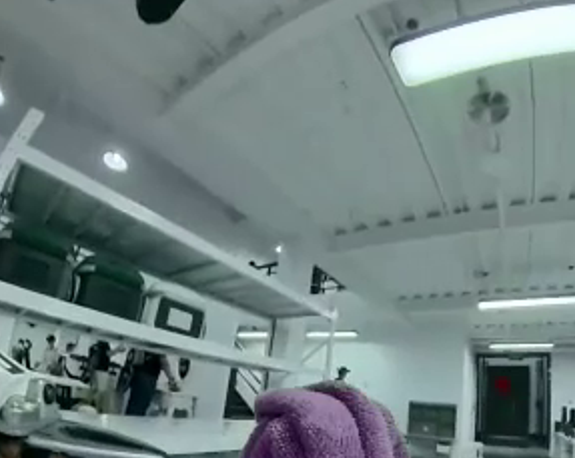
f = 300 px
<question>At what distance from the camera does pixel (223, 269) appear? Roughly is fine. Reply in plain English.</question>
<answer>Relative to the camera, pixel (223, 269) sits at a depth of 1.6 m.</answer>
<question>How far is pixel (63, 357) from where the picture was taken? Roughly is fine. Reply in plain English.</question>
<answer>Relative to the camera, pixel (63, 357) sits at a depth of 5.1 m.</answer>
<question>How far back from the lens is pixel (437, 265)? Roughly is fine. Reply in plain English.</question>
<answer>Pixel (437, 265) appears at a camera distance of 3.3 m.</answer>
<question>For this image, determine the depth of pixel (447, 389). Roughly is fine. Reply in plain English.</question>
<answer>The camera is separated from pixel (447, 389) by 4.1 m.</answer>
